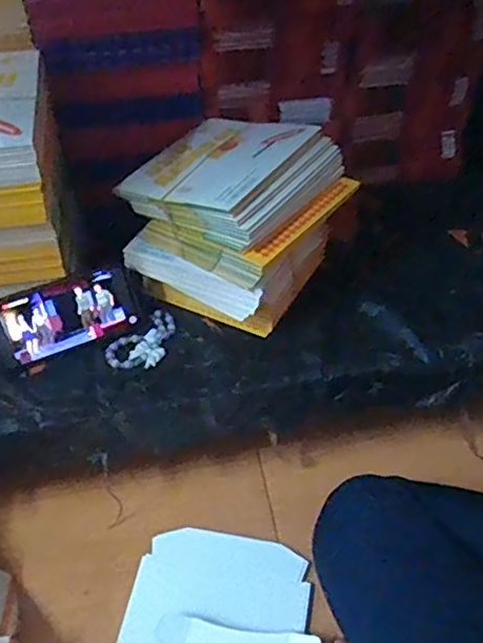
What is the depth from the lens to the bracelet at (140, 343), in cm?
70.3
